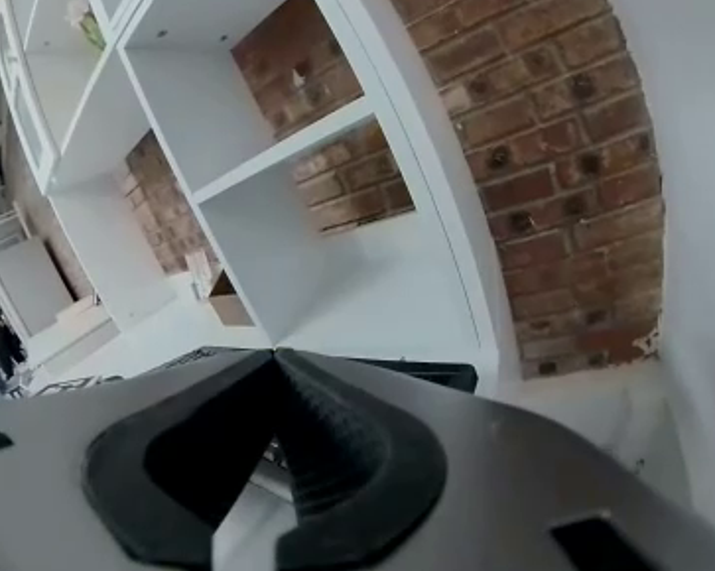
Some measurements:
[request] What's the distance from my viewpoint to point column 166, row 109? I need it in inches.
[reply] Its depth is about 11.2 in.
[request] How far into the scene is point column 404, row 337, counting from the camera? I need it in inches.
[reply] Estimated at 14.4 in.
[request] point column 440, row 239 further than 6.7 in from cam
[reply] yes
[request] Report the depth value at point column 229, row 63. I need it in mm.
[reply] Roughly 383 mm.
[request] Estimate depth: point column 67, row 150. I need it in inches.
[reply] 16.0 in, roughly.
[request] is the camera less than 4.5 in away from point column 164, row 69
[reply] no
